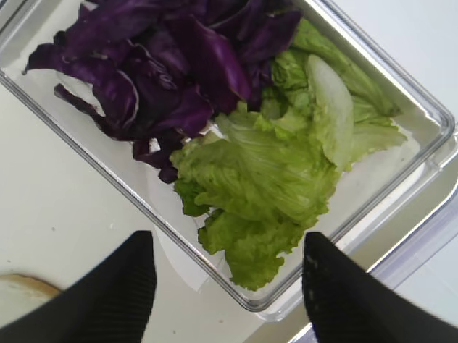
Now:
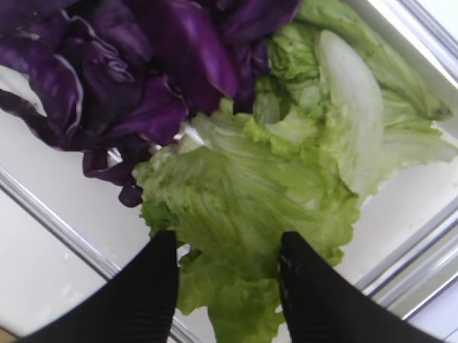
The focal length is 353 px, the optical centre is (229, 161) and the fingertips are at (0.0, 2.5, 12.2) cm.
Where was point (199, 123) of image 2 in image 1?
[220, 121]
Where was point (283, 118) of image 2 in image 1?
[282, 116]
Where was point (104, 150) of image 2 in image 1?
[147, 141]
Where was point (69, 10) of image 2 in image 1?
[132, 39]
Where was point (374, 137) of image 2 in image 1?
[347, 128]
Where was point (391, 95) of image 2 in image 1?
[359, 99]
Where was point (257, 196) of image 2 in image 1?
[264, 172]
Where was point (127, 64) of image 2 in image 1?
[172, 77]
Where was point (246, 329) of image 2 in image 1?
[254, 269]
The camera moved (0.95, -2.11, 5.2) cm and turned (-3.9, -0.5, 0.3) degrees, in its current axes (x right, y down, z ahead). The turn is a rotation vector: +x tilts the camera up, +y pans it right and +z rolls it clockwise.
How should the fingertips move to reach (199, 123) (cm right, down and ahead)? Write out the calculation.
In image 1: (220, 121)
Lens distortion: small
Without the rotation = (220, 121) rotated by (3.9, 0.5, -0.3) degrees = (223, 96)
Shift in y = 96 - 123 = -27 px
Pixels from centre = 96 - 161 = -65 px
Depth = (focal length · move down - pixels from centre · move ahead) / shift = (353 · (-2.11) - (-65) · 5.2) / (-27) = (-744.83 - (-338)) / (-27) = -406.83 / (-27) = 15.1 cm
Right of the camera = (x - centre x) · depth / focal length = (199 - 229) · 15.1 / 353 = -1.3 cm
Down from the camera = (y - centre y) · depth / focal length = (123 - 161) · 15.1 / 353 = -1.6 cm
Offset = (right, down, depth) - fingertips = (-1.3, -1.6, 15.1) - (0.0, 2.5, 12.2) = (-1.3, -4.1, 2.9) cm
Between the fingers? no
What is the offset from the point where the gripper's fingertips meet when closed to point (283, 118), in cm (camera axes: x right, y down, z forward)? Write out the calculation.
In image 1: (282, 116)
Lens distortion: small
Without the rotation = (282, 116) rotated by (3.9, 0.5, -0.3) degrees = (285, 91)
Shift in y = 91 - 118 = -27 px
Pixels from centre = 91 - 161 = -70 px
Depth = (focal length · move down - pixels from centre · move ahead) / shift = (353 · (-2.11) - (-70) · 5.2) / (-27) = (-744.83 - (-364)) / (-27) = -380.83 / (-27) = 14.1 cm
Right of the camera = (x - centre x) · depth / focal length = (283 - 229) · 14.1 / 353 = 2.2 cm
Down from the camera = (y - centre y) · depth / focal length = (118 - 161) · 14.1 / 353 = -1.7 cm
Offset = (right, down, depth) - fingertips = (2.2, -1.7, 14.1) - (0.0, 2.5, 12.2) = (2.2, -4.2, 1.9) cm
Between the fingers? no
